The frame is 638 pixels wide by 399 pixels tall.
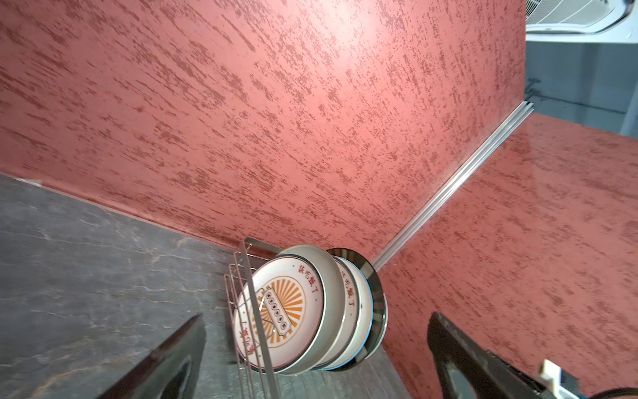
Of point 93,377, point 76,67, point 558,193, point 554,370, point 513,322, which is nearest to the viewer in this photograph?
point 93,377

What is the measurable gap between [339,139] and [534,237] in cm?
67.0

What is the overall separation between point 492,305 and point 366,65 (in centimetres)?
74.7

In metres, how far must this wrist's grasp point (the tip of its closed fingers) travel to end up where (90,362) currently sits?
0.328

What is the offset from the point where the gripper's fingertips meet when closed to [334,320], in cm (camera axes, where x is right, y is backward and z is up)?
(2.9, -25.9, -12.8)

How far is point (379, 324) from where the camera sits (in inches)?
16.44

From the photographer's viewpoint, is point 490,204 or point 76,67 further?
point 490,204

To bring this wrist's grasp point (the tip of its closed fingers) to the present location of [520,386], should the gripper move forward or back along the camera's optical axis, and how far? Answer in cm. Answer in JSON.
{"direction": "back", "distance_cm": 3.4}

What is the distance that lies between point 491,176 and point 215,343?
97.5 cm

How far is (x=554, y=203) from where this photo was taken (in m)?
0.683

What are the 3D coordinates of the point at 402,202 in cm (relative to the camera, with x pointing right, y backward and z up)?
(31.6, -82.6, -1.6)

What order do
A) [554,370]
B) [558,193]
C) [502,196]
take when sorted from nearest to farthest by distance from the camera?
[554,370] < [558,193] < [502,196]

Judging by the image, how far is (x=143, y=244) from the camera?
0.414 meters

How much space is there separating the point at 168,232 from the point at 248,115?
0.286 meters

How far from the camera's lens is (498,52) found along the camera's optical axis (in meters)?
0.627

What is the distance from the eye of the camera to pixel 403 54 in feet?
1.671

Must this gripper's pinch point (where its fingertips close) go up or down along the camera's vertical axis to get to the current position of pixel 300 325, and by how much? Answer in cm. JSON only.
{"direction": "down", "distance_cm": 14.3}

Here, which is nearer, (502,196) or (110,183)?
(110,183)

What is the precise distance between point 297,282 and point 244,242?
123 millimetres

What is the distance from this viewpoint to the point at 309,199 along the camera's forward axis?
0.629 meters

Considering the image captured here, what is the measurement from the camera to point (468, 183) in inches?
34.06

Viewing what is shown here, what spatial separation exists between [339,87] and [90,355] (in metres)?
0.557

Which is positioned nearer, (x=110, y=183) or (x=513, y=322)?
(x=110, y=183)

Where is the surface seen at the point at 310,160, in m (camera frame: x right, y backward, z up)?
(-0.016, -0.562, 0.089)

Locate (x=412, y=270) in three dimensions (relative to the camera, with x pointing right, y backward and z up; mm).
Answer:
(375, -876, -263)

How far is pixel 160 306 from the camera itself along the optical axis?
1.167 ft

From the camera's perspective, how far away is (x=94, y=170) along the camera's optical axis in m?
0.401
